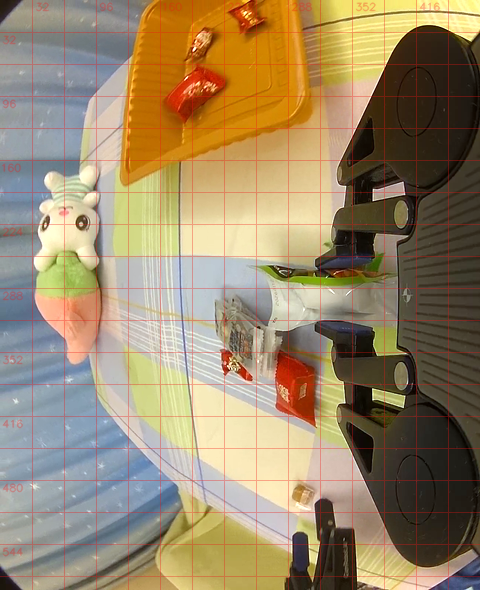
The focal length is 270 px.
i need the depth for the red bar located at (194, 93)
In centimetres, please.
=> 21.5
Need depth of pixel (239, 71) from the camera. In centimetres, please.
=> 20.6
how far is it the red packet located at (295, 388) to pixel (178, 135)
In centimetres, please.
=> 28.2
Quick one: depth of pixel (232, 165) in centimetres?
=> 23.4
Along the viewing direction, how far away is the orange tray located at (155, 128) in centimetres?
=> 24.6
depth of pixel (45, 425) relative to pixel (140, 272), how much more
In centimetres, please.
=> 19.5
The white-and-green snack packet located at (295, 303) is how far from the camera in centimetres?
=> 14.4
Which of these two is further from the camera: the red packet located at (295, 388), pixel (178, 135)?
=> pixel (178, 135)
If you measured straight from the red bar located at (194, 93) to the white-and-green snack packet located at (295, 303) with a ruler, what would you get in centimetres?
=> 23.1
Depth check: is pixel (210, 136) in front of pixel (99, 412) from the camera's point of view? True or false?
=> True
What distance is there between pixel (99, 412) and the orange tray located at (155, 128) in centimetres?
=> 81.4
